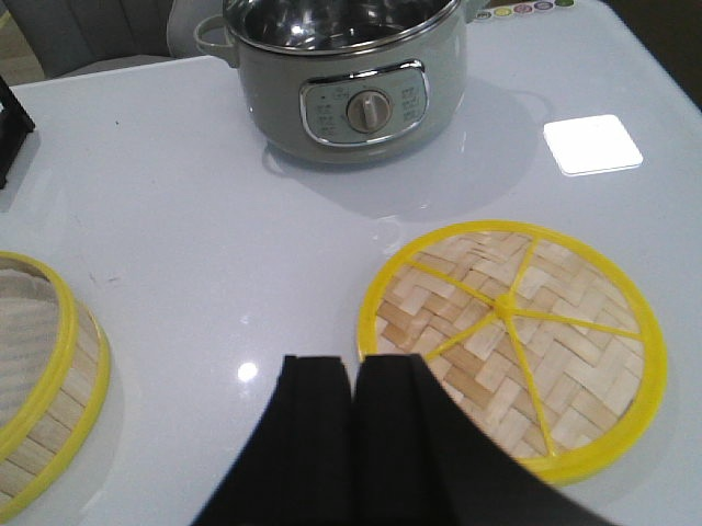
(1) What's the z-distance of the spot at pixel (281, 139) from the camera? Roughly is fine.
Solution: 558 mm
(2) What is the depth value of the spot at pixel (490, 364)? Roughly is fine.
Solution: 377 mm
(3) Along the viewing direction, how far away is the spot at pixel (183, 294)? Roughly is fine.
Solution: 498 mm
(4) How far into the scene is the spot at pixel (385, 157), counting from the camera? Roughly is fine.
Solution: 558 mm
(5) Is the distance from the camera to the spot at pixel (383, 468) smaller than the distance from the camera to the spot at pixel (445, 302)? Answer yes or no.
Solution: yes
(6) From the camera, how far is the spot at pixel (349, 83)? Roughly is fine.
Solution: 480 mm
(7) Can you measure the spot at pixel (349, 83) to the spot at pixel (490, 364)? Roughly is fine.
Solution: 268 mm
